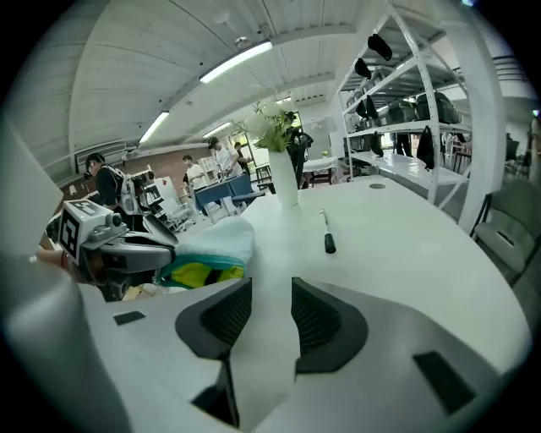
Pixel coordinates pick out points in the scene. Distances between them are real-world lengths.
So how far is pixel (x=194, y=279) from pixel (x=249, y=265)?
10.3 centimetres
Pixel (x=248, y=110): less than 500 centimetres from camera? (Y/N)
Y
Guess how far pixel (x=194, y=279) is from the lens.
16.1 centimetres
At what distance from the camera does pixel (x=249, y=265) appear?
23.5 centimetres
